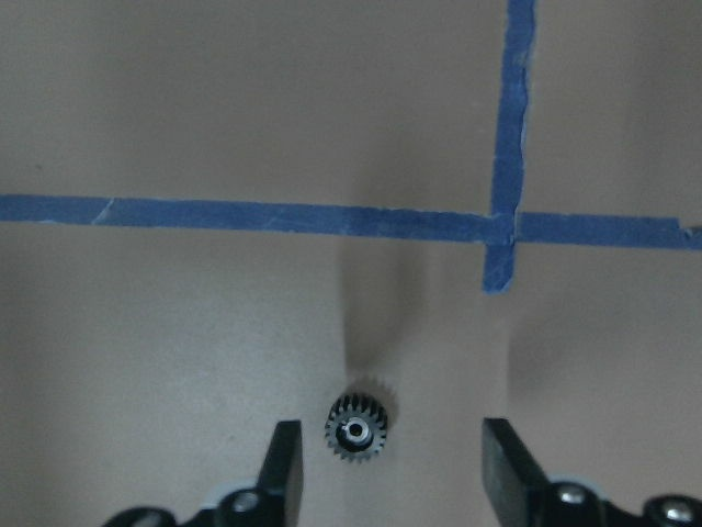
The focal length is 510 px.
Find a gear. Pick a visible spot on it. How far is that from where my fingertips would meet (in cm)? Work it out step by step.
Where the fingertips would meet: at (390, 447), depth ~ 16.0 cm
Gear: at (357, 422), depth ~ 18.1 cm
Forward = object depth - fingertip depth = 18.1 - 16.0 = 2.1 cm
Right of the fingertips ~ -1.0 cm
Down from the fingertips ~ -0.1 cm
Total distance = sqrt(forward**2 + right**2 + down**2) = sqrt(2.1**2 + (-1.0)**2 + (-0.1)**2) = 2.3 cm
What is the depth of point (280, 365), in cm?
18.6
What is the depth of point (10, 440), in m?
0.204
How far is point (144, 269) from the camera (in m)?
0.185
